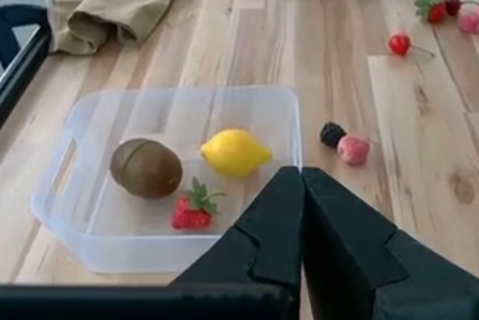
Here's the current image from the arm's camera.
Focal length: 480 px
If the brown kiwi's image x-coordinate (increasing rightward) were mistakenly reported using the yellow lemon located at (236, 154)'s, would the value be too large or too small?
Too large.
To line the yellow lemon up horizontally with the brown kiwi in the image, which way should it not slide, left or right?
Right.
